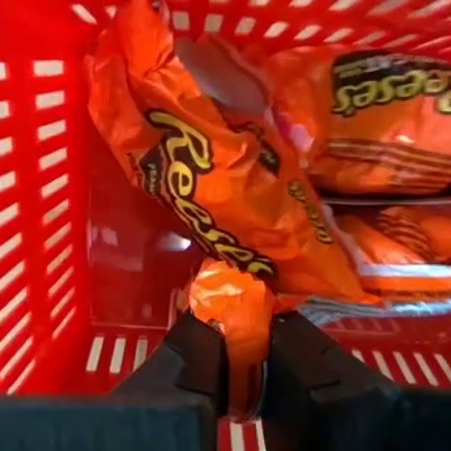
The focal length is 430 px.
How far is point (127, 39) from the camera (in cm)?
8.0
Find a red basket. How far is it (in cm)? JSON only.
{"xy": [43, 241], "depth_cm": 10.5}
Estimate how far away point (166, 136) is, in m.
0.082
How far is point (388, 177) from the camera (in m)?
0.102
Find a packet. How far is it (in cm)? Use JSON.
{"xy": [212, 164], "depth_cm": 7.9}
